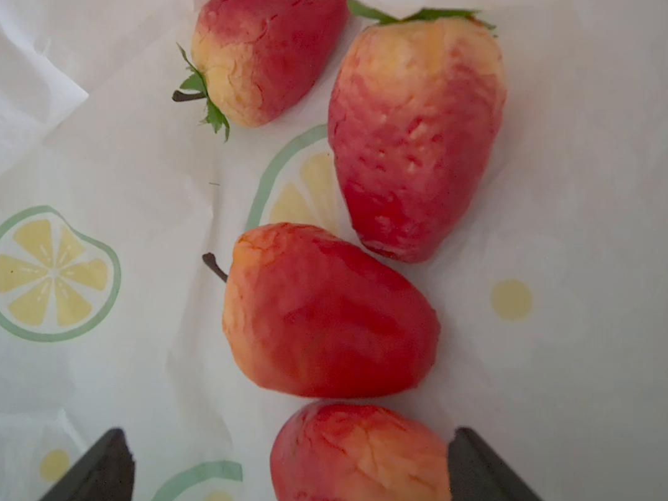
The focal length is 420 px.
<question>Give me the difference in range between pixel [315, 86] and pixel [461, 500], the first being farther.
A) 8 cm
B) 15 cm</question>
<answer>A)</answer>
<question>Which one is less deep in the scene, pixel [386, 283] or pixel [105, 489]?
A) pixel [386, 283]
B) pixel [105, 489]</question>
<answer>B)</answer>
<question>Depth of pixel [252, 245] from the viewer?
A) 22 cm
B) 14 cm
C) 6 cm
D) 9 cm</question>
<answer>B)</answer>
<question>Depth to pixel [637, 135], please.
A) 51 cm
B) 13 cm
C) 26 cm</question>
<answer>B)</answer>
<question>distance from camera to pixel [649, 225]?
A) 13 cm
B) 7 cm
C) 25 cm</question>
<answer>A)</answer>
